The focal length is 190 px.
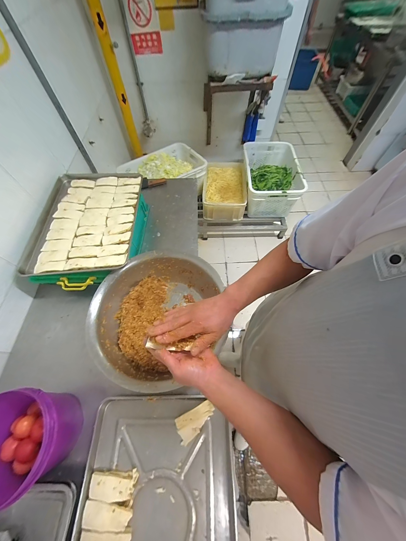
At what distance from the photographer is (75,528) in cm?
47.4

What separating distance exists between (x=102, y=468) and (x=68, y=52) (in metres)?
2.014

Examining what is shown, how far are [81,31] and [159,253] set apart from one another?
1585 millimetres

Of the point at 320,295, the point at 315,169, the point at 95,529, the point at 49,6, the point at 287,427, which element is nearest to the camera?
the point at 320,295

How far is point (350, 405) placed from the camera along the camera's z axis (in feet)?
0.751

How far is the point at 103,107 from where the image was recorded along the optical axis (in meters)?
1.414

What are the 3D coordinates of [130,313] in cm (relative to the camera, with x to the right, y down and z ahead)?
(-26.9, 16.0, 71.5)

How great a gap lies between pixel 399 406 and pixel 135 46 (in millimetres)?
2119

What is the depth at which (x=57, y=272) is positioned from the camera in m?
0.702

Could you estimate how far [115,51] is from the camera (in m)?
1.257

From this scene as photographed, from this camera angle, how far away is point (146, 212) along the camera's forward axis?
100.2 centimetres

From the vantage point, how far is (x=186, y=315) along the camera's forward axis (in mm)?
434

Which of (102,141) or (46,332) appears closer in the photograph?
(46,332)

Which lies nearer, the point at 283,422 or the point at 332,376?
the point at 332,376

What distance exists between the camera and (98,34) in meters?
1.209

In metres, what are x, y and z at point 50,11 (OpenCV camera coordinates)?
(-0.789, -1.345, 0.996)

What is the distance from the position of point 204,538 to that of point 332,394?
0.606 metres

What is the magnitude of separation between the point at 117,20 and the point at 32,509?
2.268 metres

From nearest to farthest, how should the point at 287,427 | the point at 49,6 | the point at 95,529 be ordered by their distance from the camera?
the point at 287,427
the point at 95,529
the point at 49,6

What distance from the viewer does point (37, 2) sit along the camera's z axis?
924 mm

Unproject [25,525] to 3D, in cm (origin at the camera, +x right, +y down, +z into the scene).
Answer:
(-44.9, 64.7, 48.6)

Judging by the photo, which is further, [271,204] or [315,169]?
[315,169]

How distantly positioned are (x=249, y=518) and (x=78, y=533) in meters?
0.962
